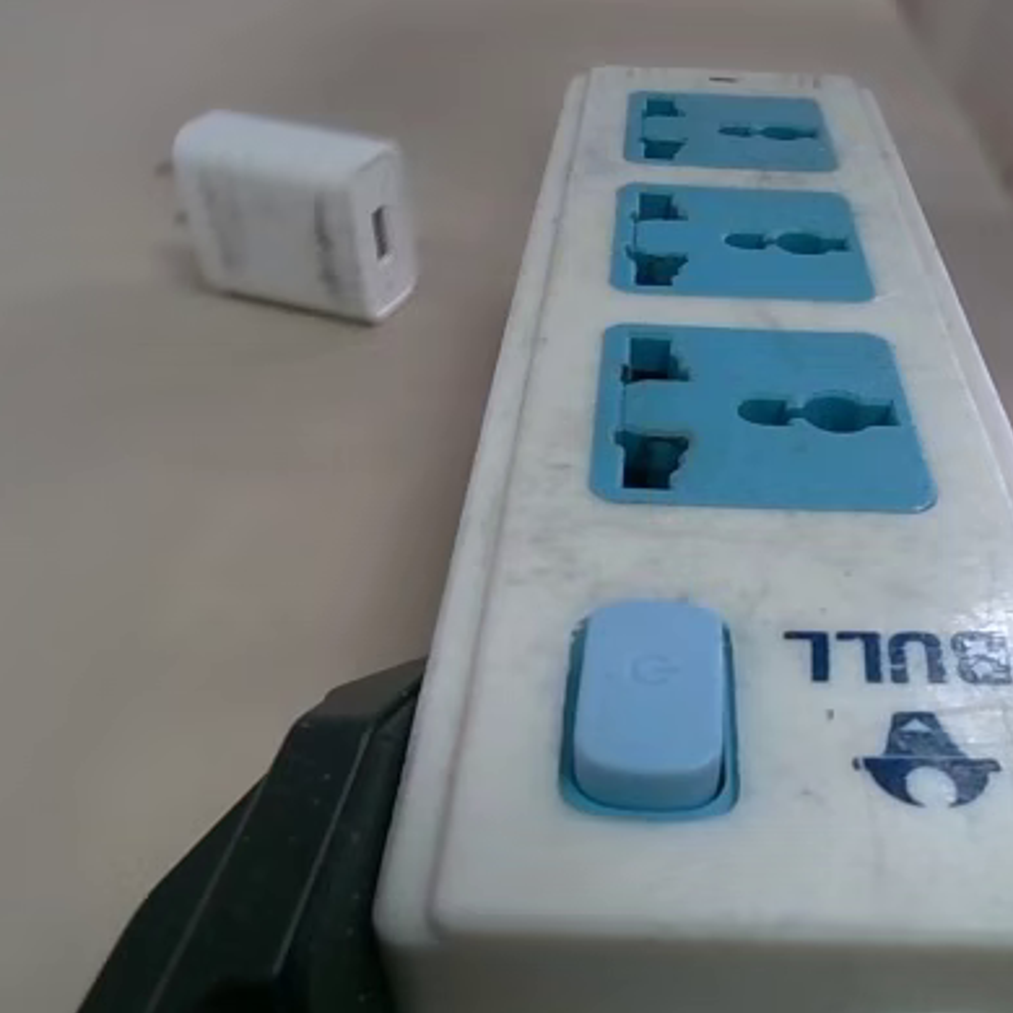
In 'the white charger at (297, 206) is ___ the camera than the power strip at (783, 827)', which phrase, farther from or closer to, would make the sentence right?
farther from
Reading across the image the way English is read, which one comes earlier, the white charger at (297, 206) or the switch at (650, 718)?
the white charger
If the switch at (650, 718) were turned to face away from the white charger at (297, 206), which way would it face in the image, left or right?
right
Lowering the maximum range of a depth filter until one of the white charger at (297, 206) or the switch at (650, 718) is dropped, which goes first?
the white charger
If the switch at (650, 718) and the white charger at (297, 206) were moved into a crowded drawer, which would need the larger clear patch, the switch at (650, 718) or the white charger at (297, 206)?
the white charger
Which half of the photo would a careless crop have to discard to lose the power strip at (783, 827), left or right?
right
